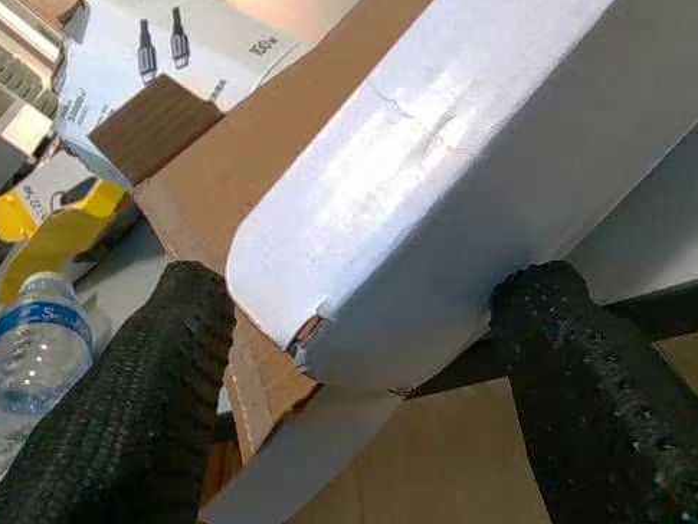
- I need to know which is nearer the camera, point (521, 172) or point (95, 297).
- point (521, 172)
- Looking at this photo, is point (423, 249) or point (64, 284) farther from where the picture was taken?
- point (64, 284)
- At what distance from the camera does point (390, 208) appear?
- approximately 8.4 cm
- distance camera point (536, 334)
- approximately 8.5 cm
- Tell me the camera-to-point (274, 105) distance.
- approximately 20.9 cm
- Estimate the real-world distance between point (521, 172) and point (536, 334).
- approximately 2.4 cm
